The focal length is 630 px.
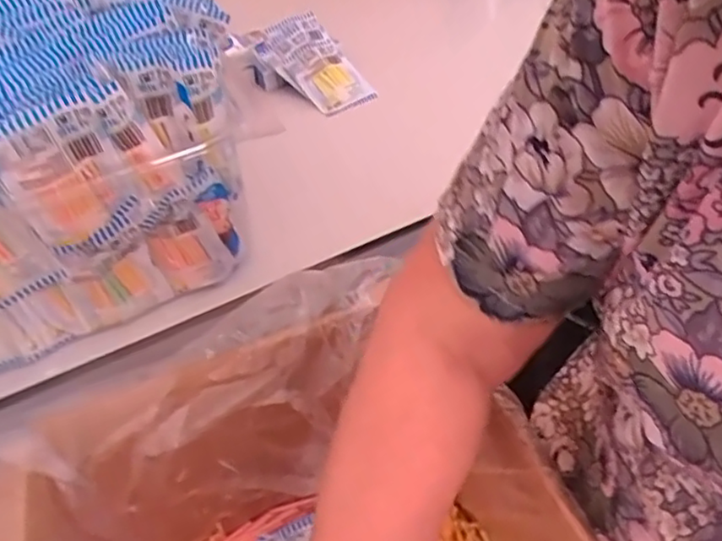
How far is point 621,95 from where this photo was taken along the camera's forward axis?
0.212 m

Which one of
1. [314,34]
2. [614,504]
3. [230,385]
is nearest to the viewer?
[614,504]

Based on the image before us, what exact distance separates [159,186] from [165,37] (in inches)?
3.90

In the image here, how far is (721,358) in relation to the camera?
19.8 cm

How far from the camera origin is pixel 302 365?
419 mm

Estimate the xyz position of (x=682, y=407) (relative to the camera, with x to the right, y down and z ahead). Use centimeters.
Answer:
(11.2, 4.7, 21.6)

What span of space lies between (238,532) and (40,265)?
0.861 feet

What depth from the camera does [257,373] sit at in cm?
41.3

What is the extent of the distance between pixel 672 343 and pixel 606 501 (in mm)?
133

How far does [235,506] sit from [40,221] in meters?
0.260

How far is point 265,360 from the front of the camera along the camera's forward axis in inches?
16.27

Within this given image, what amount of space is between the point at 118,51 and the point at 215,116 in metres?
0.068

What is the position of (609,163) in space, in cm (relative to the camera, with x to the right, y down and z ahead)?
(9.0, -3.9, 22.6)

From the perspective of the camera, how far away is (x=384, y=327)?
1.052 ft

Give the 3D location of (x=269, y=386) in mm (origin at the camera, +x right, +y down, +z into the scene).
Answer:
(-59, 76, 419)

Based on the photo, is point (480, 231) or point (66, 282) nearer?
point (480, 231)

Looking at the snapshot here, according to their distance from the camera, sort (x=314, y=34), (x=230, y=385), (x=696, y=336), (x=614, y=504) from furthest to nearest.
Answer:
1. (x=314, y=34)
2. (x=230, y=385)
3. (x=614, y=504)
4. (x=696, y=336)

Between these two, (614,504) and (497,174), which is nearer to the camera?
(497,174)

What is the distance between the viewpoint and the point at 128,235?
16.87 inches

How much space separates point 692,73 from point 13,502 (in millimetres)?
393

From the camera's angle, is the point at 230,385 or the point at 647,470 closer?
the point at 647,470

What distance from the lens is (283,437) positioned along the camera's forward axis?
46.4 centimetres

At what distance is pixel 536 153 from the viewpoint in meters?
0.243
